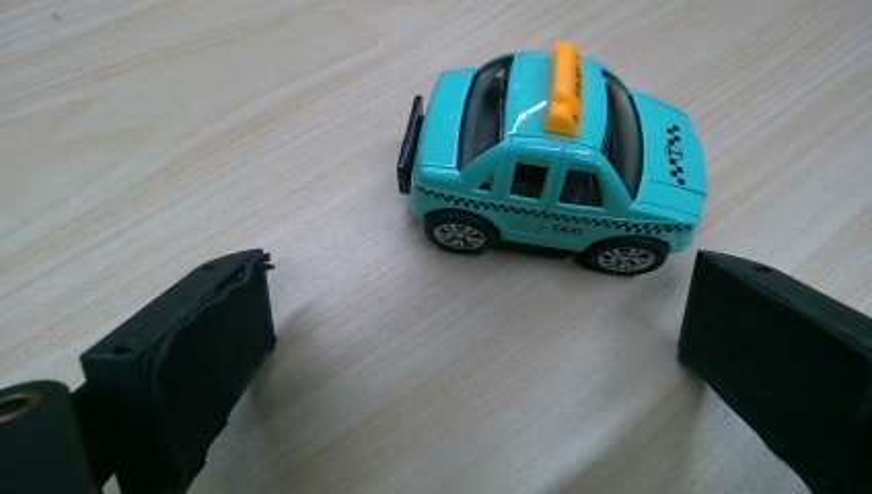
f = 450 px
For this image, determine the depth of the teal toy taxi. Answer in m. Number only.
0.087

Ignore everything else; how wide is the teal toy taxi in m? Number only.
0.042

Give the true size of the teal toy taxi along its longest axis. Answer in m. Number only.
0.067

